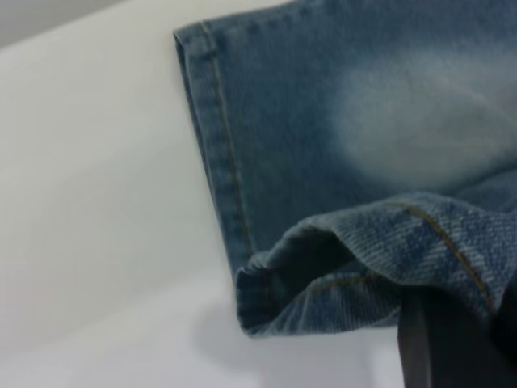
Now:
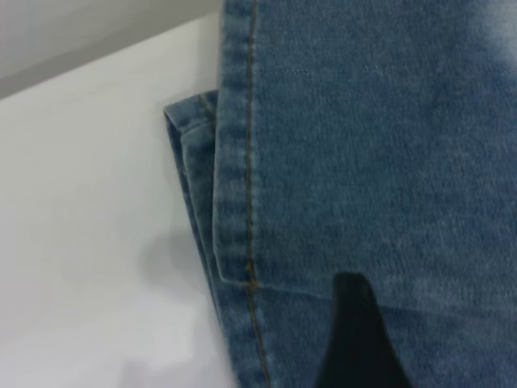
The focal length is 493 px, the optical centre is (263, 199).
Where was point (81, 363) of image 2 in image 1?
[122, 205]
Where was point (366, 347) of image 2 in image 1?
on the gripper
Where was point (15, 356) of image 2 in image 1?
[76, 198]
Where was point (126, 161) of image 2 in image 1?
[161, 73]
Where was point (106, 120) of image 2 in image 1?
[148, 46]
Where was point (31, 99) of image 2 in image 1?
[96, 32]
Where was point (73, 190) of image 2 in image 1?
[122, 91]
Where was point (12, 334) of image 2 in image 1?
[74, 184]
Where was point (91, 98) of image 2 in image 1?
[138, 31]
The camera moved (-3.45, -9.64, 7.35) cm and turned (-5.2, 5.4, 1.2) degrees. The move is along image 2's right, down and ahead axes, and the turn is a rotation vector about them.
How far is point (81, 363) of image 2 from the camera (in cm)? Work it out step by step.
Match in image 1: (122, 205)
Lens distortion: small
With the camera's turn undone = (122, 205) rotated by (5.2, -5.4, -1.2) degrees = (69, 163)
Disparity in y = 163 - 363 = -200 px
Pixels from centre = 163 - 199 = -36 px
Depth = (focal length · move down - pixels from centre · move ahead) / disparity = (493 · (-9.64) - (-36) · 7.35) / (-200) = (-4752.52 - (-264.6)) / (-200) = -4487.92 / (-200) = 22.4 cm
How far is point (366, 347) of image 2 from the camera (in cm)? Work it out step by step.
Match in image 1: it moves with the camera, so can't triangulate
Depth by eye ≈ 9.1 cm
